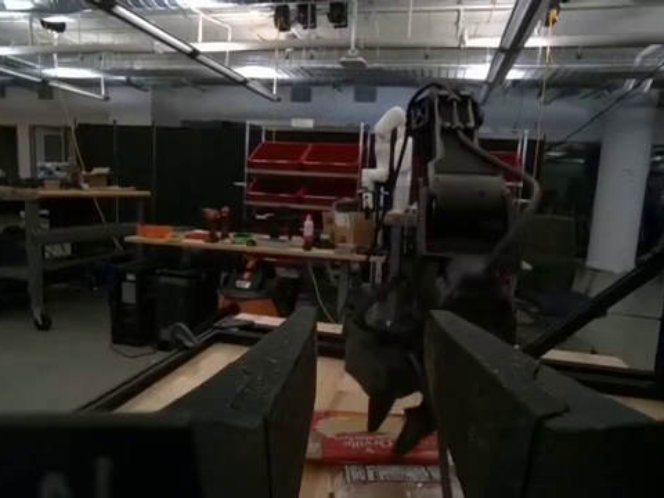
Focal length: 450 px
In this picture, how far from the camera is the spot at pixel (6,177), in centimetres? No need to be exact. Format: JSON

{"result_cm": 351}

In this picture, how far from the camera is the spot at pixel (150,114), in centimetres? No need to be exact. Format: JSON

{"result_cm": 514}

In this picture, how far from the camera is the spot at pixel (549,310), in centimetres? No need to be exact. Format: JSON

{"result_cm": 302}

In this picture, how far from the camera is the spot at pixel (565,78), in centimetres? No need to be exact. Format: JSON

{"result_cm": 453}

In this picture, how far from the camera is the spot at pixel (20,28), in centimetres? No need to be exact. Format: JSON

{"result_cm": 462}

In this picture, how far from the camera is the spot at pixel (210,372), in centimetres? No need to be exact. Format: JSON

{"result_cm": 68}

